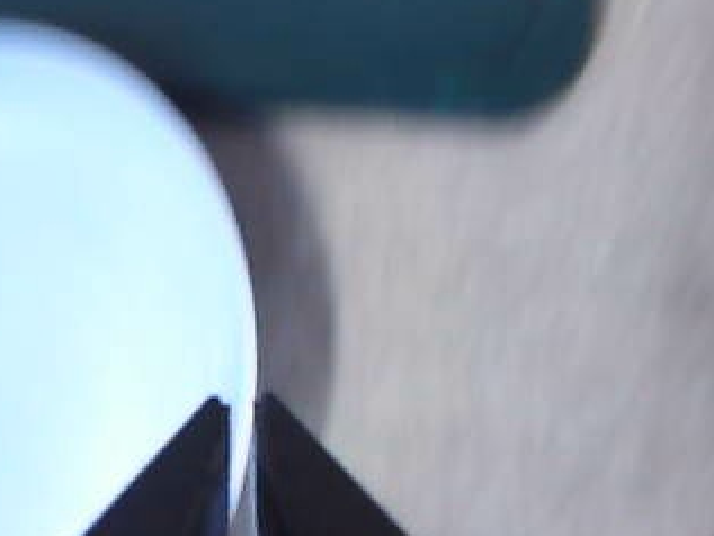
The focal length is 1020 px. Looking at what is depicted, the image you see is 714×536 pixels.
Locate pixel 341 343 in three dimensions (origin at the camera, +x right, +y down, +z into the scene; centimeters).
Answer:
(-0.4, 1.8, 25.4)

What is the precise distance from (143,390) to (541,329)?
0.102 metres

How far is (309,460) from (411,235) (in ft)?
0.495

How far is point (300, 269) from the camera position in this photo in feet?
0.855

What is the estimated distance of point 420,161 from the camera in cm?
25.5

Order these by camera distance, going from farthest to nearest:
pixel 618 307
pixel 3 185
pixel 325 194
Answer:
1. pixel 3 185
2. pixel 325 194
3. pixel 618 307

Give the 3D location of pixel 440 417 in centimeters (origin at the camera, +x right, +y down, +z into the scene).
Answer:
(1.9, 3.4, 24.4)

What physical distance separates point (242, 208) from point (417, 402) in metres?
0.069

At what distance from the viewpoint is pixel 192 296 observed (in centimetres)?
26.1

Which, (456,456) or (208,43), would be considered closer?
(456,456)

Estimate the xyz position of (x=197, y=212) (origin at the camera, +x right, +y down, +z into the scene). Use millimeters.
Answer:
(-40, -14, 252)

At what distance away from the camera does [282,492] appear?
0.098 m

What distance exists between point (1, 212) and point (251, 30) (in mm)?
90

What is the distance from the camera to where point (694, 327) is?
0.754 feet

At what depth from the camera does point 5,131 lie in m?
0.282

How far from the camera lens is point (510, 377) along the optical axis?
240mm

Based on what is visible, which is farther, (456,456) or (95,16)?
(95,16)

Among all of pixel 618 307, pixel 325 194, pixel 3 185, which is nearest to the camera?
pixel 618 307

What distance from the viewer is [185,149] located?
243mm

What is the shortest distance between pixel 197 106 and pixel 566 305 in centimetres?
11.2

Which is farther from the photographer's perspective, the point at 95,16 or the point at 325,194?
the point at 95,16

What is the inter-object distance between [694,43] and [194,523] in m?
0.189

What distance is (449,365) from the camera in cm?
24.5
